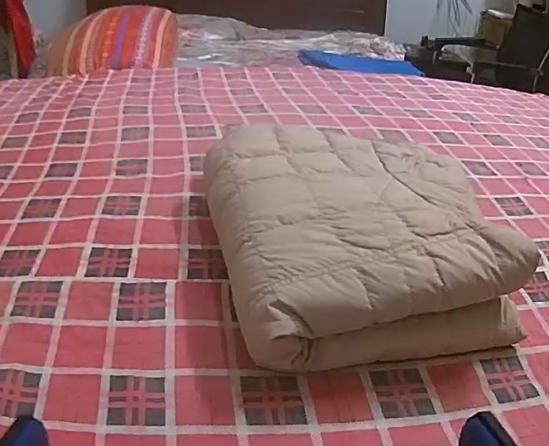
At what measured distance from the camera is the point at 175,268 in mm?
403

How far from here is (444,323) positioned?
0.332 metres

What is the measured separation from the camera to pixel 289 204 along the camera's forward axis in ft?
1.229

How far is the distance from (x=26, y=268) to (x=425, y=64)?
2.635m

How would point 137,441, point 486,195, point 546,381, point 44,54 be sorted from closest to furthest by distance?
point 137,441 < point 546,381 < point 486,195 < point 44,54

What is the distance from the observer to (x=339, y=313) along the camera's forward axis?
0.299 meters

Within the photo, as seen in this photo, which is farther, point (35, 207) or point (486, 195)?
point (486, 195)

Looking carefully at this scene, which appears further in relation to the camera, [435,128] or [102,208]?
[435,128]

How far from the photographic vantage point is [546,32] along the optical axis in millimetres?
2202

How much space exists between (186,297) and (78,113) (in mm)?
462

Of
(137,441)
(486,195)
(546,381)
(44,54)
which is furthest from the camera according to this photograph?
(44,54)

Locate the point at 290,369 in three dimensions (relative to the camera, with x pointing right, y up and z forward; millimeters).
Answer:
(10, -91, 309)

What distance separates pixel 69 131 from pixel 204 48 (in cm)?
194.7

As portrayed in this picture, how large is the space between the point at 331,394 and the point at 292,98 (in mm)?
625

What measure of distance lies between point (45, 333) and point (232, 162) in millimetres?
206

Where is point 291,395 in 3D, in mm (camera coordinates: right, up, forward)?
(11, -106, 304)

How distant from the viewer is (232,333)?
13.58 inches

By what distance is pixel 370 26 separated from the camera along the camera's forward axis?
2992 millimetres

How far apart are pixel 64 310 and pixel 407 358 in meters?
0.249

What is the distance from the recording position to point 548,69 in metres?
2.312

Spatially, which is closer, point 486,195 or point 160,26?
point 486,195

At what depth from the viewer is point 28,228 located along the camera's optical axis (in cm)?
44.1

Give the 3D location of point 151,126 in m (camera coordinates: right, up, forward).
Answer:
(-0.164, 0.133, 0.672)
